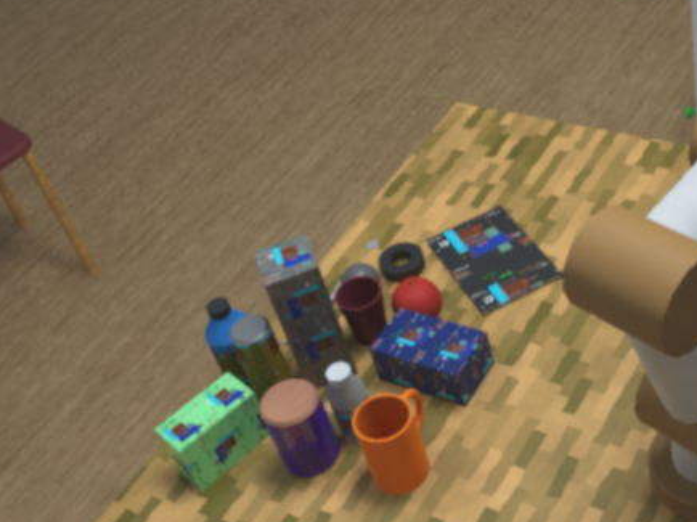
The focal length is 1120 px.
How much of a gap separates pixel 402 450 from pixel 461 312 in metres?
0.304

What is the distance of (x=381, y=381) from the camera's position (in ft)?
4.861

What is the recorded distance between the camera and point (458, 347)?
55.32 inches

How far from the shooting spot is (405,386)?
1.457 meters

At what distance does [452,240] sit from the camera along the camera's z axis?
163.9cm

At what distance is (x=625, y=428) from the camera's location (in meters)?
1.325

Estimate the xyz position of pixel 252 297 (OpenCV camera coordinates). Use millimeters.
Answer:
(-246, 96, 2927)

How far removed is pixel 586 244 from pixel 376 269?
697 mm

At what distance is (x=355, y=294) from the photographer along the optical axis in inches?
60.41

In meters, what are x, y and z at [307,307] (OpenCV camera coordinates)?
(-0.051, 0.058, 1.408)

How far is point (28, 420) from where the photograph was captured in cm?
280.2

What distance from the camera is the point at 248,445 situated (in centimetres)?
144.2

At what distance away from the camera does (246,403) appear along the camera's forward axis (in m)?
1.410

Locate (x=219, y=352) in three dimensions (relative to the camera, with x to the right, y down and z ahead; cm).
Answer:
(-16.7, 11.9, 147.3)
